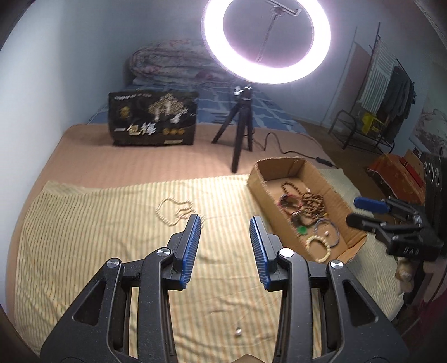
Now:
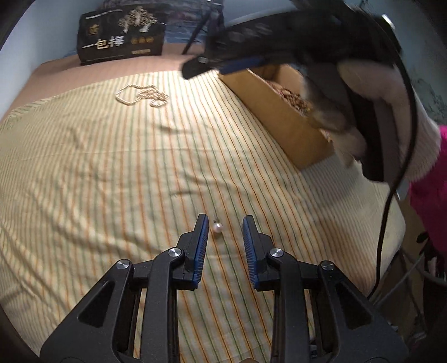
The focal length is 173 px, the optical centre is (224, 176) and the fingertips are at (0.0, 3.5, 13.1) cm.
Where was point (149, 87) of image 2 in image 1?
[185, 203]
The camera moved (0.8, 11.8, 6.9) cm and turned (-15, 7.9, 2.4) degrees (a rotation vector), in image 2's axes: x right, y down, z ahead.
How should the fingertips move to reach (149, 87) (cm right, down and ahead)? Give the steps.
Same point in image 1: (185, 203)
Lens distortion: too large to triangulate
Estimated depth: about 23.6 cm
Right of the camera: about -12.3 cm
Down from the camera: about -14.5 cm
Offset = (right, down, depth) - fingertips = (-12.3, -14.5, 23.6) - (0.0, 3.5, 13.1) = (-12.3, -18.0, 10.5) cm
Between the fingers? no
